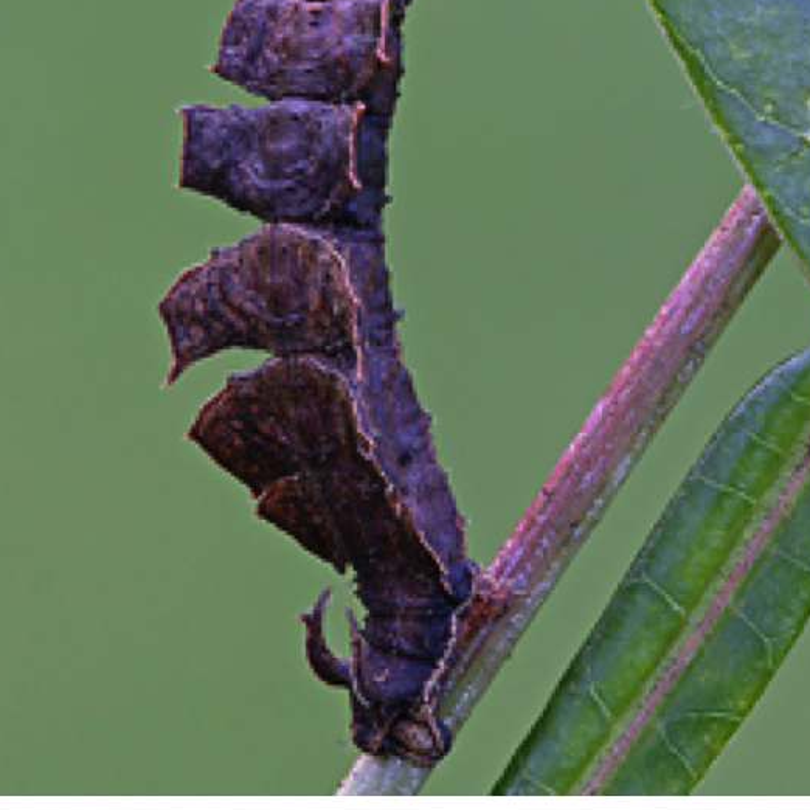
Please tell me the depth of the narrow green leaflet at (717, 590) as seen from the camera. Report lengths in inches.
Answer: around 2.6 inches
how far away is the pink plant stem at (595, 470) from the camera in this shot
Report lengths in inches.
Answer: around 2.8 inches
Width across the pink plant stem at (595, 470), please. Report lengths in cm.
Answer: around 0.2 centimetres
